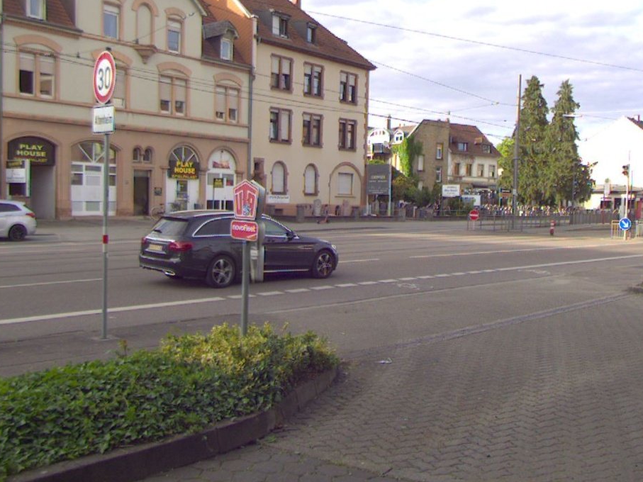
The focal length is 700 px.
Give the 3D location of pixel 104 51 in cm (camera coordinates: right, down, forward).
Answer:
(-255, -215, 825)

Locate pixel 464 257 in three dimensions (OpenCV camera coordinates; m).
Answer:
(4.23, 0.47, 20.44)

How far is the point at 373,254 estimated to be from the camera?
20.5 metres

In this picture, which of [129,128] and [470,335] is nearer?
[470,335]

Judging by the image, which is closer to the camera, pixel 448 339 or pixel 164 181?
pixel 448 339

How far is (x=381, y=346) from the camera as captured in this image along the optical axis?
27.1 feet

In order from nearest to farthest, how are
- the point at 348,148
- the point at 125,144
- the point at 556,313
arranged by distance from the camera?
the point at 556,313 < the point at 125,144 < the point at 348,148

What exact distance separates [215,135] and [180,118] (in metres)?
2.68

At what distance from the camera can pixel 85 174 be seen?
1454 inches

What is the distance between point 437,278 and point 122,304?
286 inches

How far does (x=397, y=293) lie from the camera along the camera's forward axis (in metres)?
12.9

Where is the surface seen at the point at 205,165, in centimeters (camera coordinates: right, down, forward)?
(-701, -441, 4256)

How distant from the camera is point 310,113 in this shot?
49331mm

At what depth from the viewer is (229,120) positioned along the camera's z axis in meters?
43.5

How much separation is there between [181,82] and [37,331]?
110 feet

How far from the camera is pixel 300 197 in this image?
48.8 metres

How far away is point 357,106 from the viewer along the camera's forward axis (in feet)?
174

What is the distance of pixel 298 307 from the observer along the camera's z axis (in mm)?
11172

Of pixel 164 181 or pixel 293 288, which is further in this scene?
pixel 164 181

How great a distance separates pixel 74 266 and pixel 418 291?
762 centimetres

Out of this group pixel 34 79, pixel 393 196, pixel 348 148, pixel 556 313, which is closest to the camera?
pixel 556 313

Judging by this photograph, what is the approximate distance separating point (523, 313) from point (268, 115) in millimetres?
37322

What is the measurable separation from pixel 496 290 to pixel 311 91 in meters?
37.1
